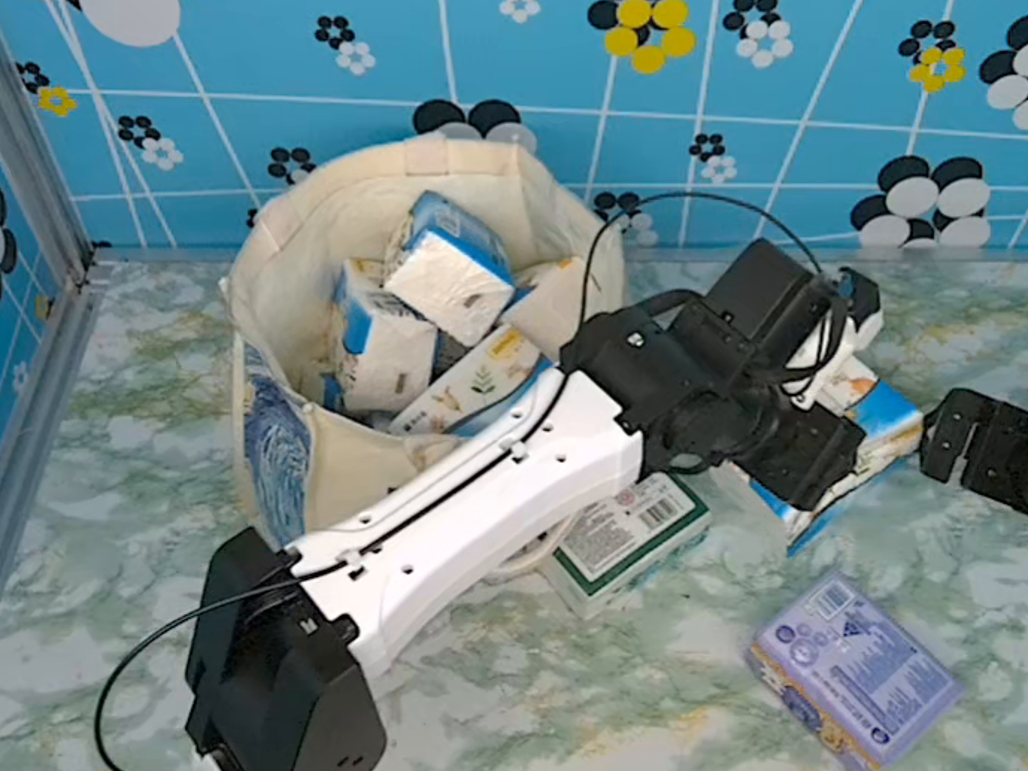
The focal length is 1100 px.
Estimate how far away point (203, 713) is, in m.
0.543
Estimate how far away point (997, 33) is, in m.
1.060
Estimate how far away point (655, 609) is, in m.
0.960
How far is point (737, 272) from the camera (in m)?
0.616
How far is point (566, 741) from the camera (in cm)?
88.8
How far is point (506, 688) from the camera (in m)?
0.917
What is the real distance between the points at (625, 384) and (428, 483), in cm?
11.5
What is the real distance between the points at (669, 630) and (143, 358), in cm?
60.6
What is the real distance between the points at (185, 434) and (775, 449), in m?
0.626
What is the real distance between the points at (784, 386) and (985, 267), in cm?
64.7
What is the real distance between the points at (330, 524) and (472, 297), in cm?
20.7
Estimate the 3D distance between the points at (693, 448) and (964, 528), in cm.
53.2
